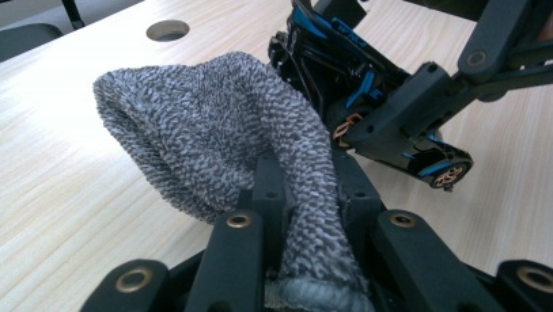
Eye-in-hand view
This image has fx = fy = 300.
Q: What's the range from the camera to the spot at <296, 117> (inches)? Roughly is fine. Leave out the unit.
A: 4
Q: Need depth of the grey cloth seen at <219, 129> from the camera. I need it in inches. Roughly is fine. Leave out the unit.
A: 4
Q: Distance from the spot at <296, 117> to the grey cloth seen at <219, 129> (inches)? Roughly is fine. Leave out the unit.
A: 1
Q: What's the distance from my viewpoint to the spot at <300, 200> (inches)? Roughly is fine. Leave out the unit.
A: 3
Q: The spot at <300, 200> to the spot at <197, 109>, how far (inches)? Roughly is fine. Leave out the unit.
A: 2
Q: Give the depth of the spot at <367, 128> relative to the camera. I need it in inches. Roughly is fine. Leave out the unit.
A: 4
